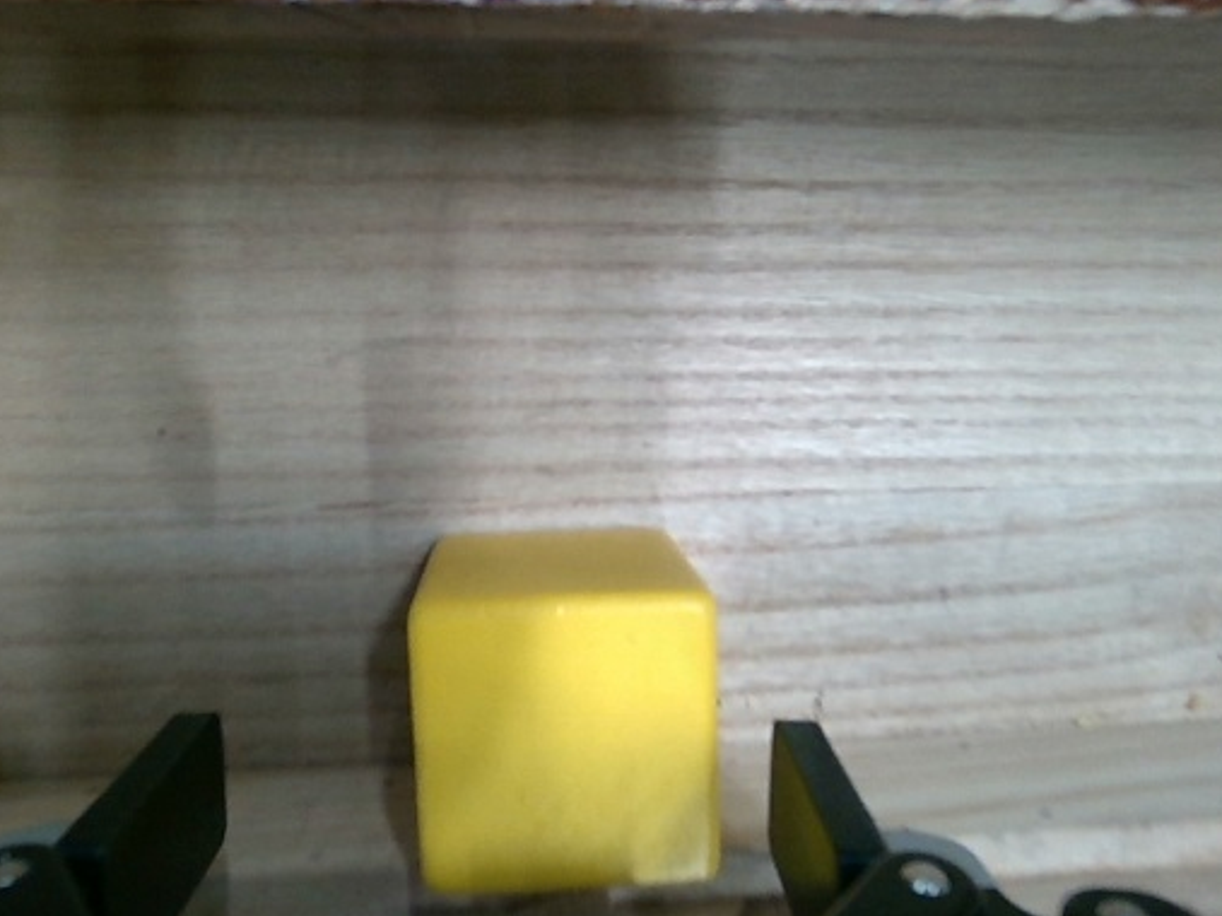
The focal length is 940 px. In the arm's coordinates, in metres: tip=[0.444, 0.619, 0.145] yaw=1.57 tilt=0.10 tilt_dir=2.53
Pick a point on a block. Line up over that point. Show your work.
Block: at (562, 738)
Where the gripper would land: (506, 743)
Error right in the image: about 0.009 m
Error up in the image: about 0.004 m
Image right, in the arm's axes = (cos(yaw), sin(yaw)) = (cos(1.57), sin(1.57)) = (0.001, 1.000)
Image up, in the arm's axes = (-sin(yaw), cos(yaw)) = (-1.000, 0.001)
Move = error right * image right + error up * image up = 0.009 * (0.001, 1.000) + 0.004 * (-1.000, 0.001) = (-0.004, 0.009) m
Goal = tip + move = (0.444, 0.619) + (-0.004, 0.009) = (0.440, 0.628) m
Length of the move = sqrt((-0.004)^2 + 0.009^2) = 0.010 m
Lined up before moving (within 0.02 m)? 0.010 < 0.02, so yes
